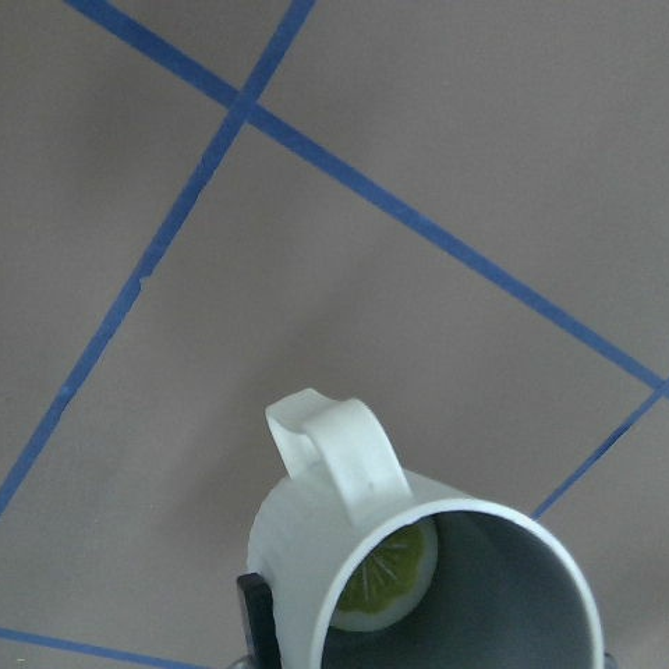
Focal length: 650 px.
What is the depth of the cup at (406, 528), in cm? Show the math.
True size ≈ 8.5 cm
Edge pixels: (252, 528), (544, 528)
Size in pixels = 544 - 252 = 292 px
Depth = focal length · true size / size in pixels = 650 · 8.5 / 292 = 18.9 cm
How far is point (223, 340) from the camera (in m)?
0.380
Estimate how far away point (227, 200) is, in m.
0.338
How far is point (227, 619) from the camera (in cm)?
51.0
